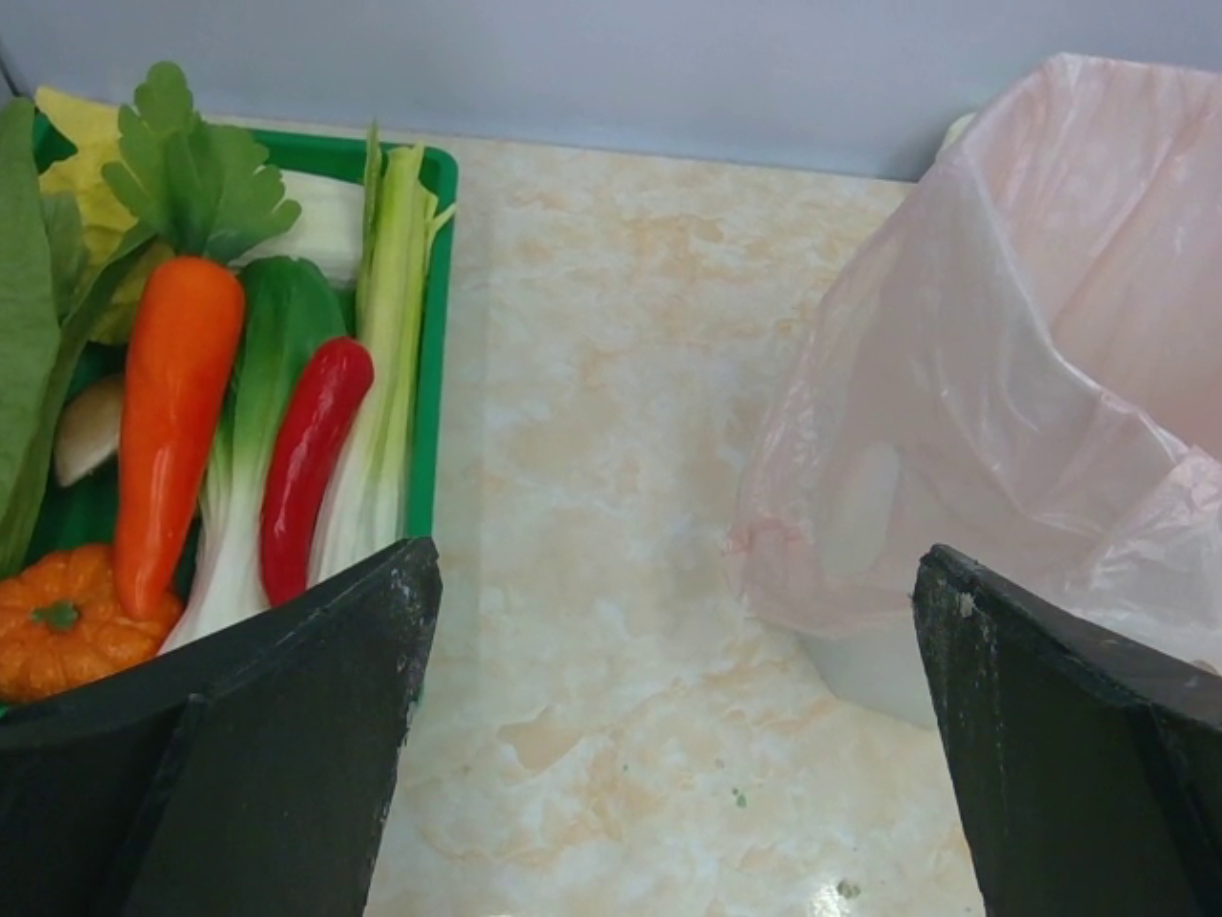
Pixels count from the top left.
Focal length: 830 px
Right or left: which direction should I push the orange carrot to close its gap with the photo's centre line?
Answer:
Right
To push the orange carrot out of the shot without it ever being centred, should the camera turn right or left?
Answer:
Right
Which image direction, left or right, takes a centred tool away from the green vegetable tray @ 79,507?
Answer:
Right
